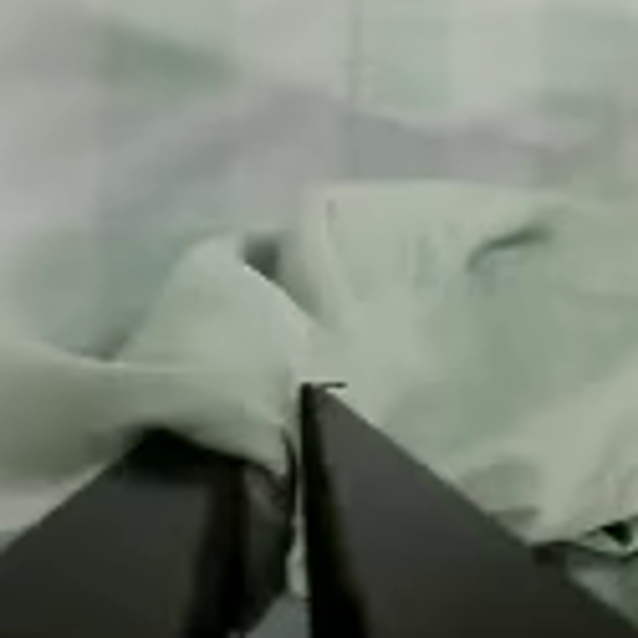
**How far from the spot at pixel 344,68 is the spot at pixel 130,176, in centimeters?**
7.6

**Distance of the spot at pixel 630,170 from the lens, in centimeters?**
42.3

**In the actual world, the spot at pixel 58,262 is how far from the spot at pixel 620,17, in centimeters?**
21.8

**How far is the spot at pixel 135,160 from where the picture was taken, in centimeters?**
31.9

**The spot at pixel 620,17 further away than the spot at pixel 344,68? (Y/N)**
Y.

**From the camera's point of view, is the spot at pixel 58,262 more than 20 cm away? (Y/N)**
Y.

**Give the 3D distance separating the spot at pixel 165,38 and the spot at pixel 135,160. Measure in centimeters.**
3.4

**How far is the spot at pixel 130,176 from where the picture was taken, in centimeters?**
31.9

